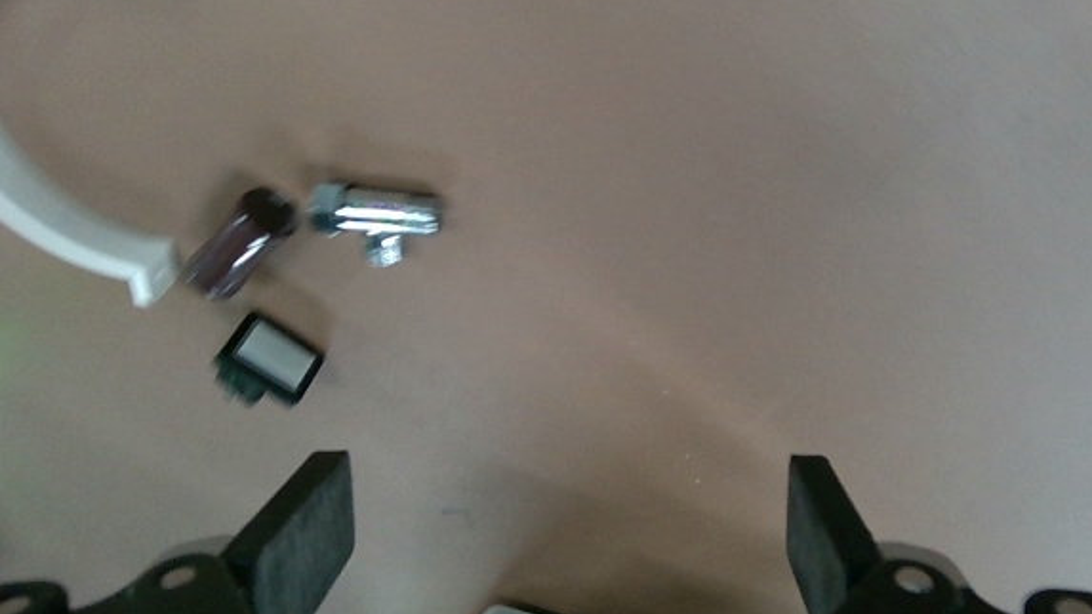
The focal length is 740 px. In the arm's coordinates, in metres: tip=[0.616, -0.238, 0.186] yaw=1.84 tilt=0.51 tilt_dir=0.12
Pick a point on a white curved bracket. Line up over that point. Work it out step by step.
White curved bracket: at (40, 212)
Going straight down, the gripper lands at: (624, 117)
Gap right in the image ≈ -0.295 m
Gap up in the image ≈ -0.054 m
Image right, in the arm's axes = (cos(yaw), sin(yaw)) = (cos(1.84), sin(1.84)) = (-0.266, 0.964)
Image up, in the arm's axes = (-sin(yaw), cos(yaw)) = (-0.964, -0.266)
Move = gap right · image right + gap up · image up = -0.295 · (-0.266, 0.964) + (-0.054) · (-0.964, -0.266) = (0.131, -0.270) m
Goal = tip + move = (0.616, -0.238) + (0.131, -0.270) = (0.747, -0.508) m
Distance to move = √(0.131² + (-0.270)²) = 0.300 m
Lined up to begin with (within 0.02 m)? 0.300 ≥ 0.02, so no
